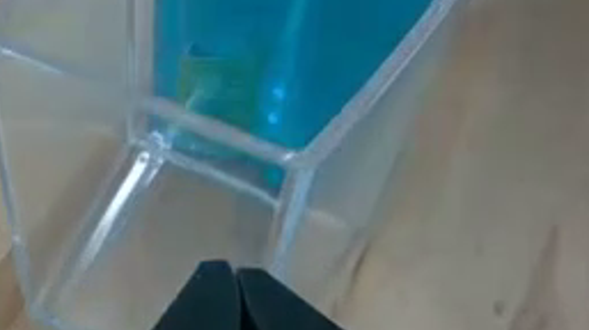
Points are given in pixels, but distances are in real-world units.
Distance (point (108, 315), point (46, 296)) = 15 mm.
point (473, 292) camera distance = 185 mm.
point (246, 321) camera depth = 89 mm.
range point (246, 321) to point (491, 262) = 116 mm.
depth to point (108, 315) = 161 mm.
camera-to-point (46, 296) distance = 161 mm.
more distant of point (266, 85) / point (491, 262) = Point (491, 262).
